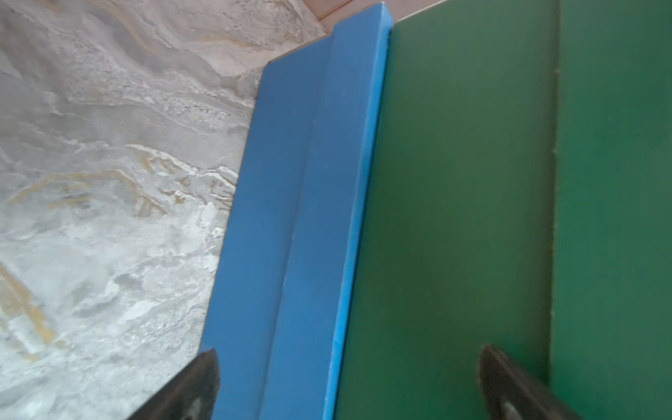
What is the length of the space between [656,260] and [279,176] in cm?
17.8

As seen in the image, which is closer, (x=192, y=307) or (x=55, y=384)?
(x=55, y=384)

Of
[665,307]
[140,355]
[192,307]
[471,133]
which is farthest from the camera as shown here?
[192,307]

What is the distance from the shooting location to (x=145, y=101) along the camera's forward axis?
6.94 inches

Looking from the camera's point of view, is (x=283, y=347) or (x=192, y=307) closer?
(x=283, y=347)

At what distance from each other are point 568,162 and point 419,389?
10.3 cm

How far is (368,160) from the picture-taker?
154mm

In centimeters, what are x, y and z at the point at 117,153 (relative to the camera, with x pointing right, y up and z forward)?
(-12.5, 3.1, 16.6)

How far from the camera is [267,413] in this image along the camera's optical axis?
149mm

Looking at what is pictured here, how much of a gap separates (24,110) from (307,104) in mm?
140

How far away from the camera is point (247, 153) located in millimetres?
222

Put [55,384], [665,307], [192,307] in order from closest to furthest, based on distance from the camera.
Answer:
1. [665,307]
2. [55,384]
3. [192,307]

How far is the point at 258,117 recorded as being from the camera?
0.734 ft

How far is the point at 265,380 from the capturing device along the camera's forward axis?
6.15 inches

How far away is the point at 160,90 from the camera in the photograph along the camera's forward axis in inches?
7.16

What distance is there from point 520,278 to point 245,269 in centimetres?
15.6

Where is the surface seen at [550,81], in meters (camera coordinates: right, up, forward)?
(0.089, 0.050, 0.109)

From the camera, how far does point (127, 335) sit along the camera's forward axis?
0.564ft

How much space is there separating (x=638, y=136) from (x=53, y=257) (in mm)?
256

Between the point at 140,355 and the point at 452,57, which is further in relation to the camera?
the point at 140,355

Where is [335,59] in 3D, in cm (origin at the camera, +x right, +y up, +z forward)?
(0.0, 9.2, 17.9)

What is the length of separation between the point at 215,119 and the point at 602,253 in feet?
0.748

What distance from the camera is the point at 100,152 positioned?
0.161m
